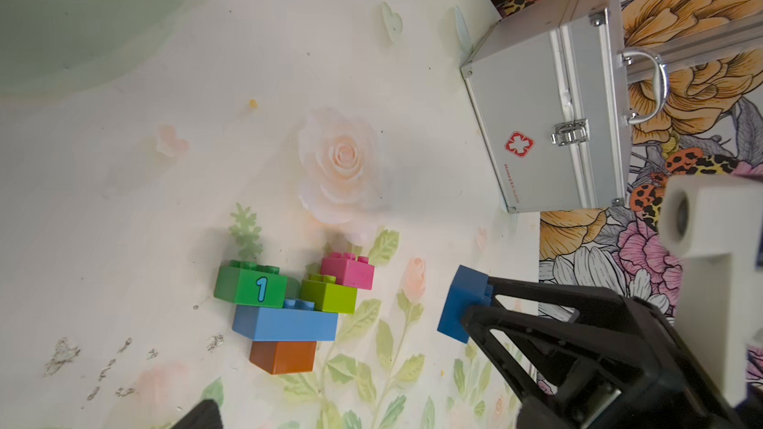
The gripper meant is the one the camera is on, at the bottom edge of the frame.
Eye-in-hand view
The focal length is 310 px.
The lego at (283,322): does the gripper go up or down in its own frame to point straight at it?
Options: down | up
down
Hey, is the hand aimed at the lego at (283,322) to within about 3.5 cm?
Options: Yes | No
No
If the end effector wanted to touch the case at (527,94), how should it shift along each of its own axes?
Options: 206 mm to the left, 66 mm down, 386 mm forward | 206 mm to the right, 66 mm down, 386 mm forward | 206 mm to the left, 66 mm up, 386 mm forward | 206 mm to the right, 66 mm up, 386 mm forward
206 mm to the right, 66 mm up, 386 mm forward
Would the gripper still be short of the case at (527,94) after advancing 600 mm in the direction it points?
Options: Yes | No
No
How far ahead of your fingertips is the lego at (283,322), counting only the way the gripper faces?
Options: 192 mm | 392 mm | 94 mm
94 mm
